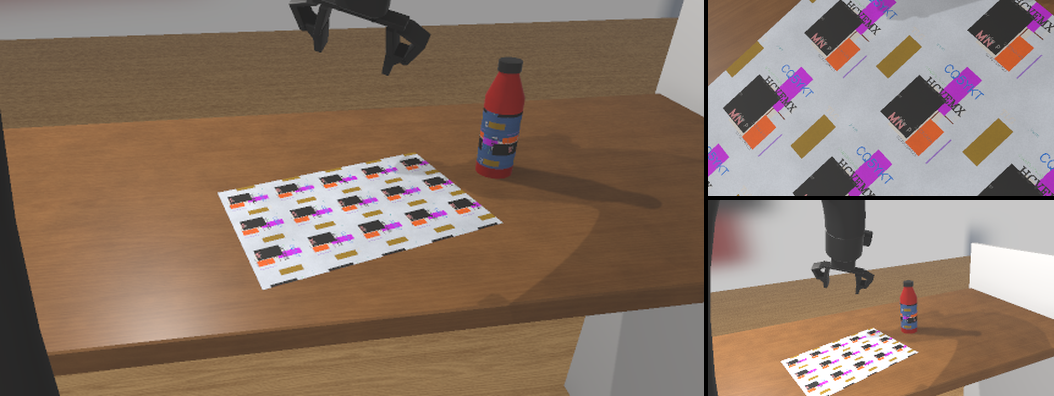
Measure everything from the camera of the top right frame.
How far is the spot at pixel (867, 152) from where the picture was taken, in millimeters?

About 301 mm

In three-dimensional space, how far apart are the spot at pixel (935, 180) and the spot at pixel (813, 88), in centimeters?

About 8.1 cm

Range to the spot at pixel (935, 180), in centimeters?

About 29.4 cm

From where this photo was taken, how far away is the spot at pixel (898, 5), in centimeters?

About 31.8 cm

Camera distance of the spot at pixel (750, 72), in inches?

About 12.5 in

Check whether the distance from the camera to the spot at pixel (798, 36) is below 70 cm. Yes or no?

Yes

